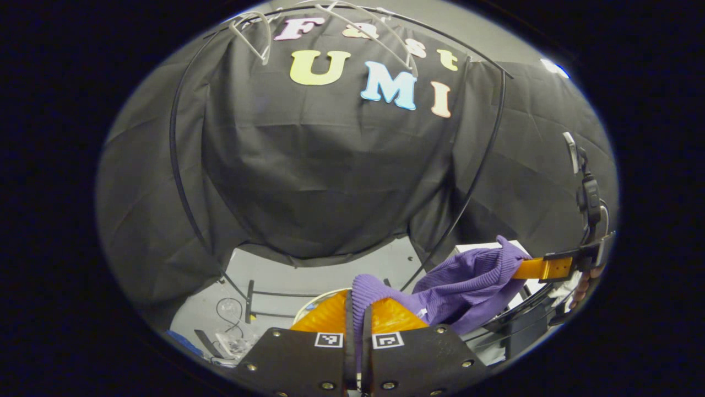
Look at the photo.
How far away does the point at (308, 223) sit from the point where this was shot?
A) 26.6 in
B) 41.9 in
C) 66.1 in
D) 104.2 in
B)

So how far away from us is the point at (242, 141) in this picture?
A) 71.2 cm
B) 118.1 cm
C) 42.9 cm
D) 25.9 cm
A)

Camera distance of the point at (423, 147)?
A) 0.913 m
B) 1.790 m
A)

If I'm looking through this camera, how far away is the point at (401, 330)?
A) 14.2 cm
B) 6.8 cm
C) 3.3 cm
B)

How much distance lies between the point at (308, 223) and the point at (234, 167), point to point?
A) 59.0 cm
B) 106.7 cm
A)

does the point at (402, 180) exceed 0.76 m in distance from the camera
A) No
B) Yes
B)

